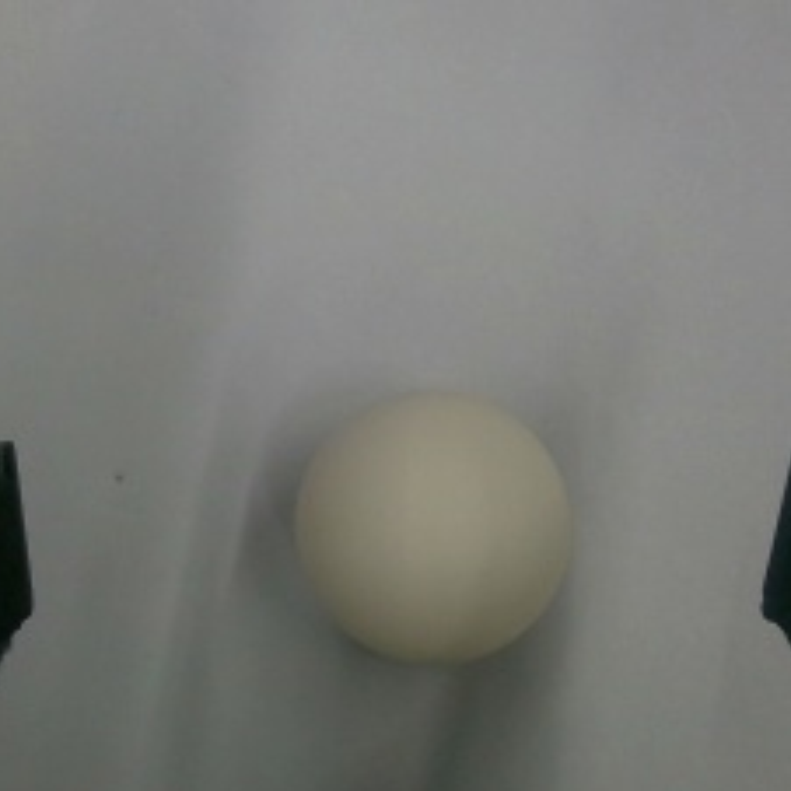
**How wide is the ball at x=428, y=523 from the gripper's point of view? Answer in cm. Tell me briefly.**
Somewhere near 4.0 cm.

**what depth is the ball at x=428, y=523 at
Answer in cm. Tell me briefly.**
Close to 10.1 cm.

